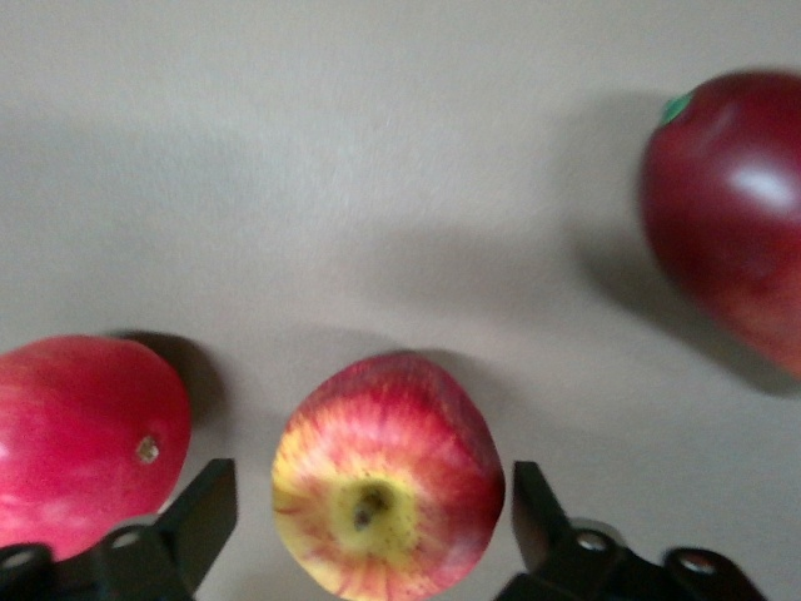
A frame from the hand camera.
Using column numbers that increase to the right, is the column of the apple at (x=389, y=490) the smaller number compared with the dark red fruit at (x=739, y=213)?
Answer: yes
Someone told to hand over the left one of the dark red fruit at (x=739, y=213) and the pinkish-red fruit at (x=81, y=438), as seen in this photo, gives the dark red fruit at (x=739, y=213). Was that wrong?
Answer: yes
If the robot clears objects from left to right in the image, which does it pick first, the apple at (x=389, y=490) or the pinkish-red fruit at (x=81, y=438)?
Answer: the pinkish-red fruit
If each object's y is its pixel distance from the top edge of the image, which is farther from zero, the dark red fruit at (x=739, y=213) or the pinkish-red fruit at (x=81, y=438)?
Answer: the pinkish-red fruit
